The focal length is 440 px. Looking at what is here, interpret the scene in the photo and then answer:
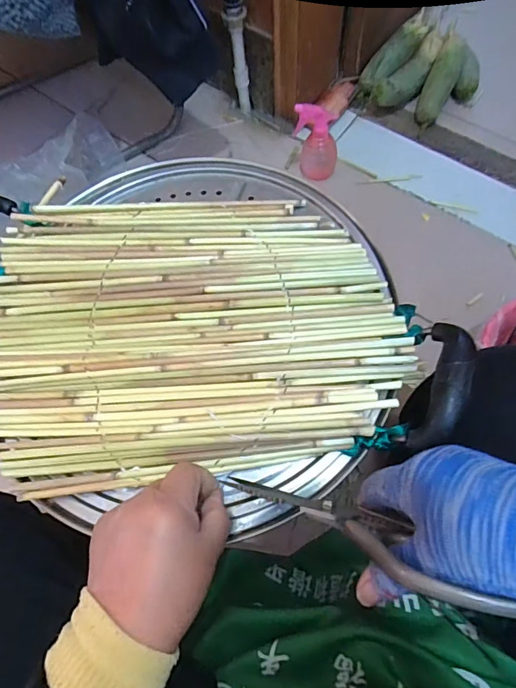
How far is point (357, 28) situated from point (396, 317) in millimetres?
969

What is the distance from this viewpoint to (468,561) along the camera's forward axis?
217 mm

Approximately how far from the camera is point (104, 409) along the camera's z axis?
353 mm

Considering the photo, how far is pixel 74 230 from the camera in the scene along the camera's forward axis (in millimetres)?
399

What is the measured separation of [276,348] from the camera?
1.165 ft

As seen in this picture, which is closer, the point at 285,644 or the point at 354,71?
the point at 285,644

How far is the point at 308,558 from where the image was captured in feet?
1.590

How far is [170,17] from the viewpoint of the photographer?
0.727 m

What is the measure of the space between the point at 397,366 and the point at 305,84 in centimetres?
93.4

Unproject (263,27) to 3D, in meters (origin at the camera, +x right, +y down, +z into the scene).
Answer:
(0.011, -0.664, 0.924)

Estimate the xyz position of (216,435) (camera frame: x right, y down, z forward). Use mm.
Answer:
(-31, 68, 326)

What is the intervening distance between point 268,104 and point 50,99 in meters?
0.623

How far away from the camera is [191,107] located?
1127mm

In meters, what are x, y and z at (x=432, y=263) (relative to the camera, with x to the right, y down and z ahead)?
(0.368, -0.169, 0.929)

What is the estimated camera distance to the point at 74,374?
35.6 centimetres

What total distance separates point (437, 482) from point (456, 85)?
3.684 feet

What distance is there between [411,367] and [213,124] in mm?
994

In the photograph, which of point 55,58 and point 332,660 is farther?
point 55,58

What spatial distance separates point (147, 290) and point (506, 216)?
849mm

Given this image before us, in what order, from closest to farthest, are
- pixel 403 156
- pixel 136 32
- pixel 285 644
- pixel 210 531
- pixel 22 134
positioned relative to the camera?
pixel 210 531, pixel 285 644, pixel 136 32, pixel 403 156, pixel 22 134

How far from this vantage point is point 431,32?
1.079 m

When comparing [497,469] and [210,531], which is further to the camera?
[210,531]

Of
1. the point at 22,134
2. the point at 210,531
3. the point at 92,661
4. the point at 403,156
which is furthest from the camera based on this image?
the point at 22,134
